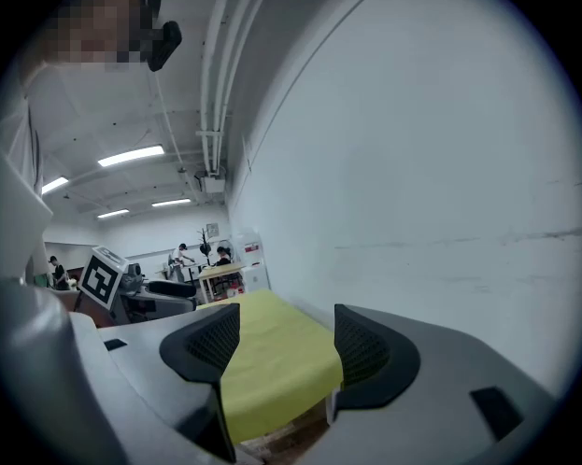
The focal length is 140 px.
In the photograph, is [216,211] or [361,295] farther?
[216,211]

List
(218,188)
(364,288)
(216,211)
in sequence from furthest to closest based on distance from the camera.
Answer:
(216,211) → (218,188) → (364,288)

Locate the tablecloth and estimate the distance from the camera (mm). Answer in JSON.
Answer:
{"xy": [271, 359], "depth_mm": 382}

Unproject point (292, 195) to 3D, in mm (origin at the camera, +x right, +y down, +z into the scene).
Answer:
(13, -252, 944)

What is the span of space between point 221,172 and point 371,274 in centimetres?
372.0

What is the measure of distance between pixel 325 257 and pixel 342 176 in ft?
1.37

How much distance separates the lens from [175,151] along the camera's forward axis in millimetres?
2365

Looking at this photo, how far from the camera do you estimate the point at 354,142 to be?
1.538ft

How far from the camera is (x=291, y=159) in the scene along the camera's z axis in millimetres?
885

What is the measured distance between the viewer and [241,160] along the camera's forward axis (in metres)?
2.10

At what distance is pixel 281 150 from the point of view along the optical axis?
0.97 metres

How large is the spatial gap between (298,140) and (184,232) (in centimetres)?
594.6

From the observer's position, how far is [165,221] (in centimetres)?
449.0

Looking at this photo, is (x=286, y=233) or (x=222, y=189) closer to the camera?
(x=286, y=233)

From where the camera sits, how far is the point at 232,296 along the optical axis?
6.576 feet

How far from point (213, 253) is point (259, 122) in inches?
213.70

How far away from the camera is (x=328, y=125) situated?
21.88 inches

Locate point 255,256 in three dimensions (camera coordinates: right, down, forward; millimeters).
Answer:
(-458, 308, 1771)
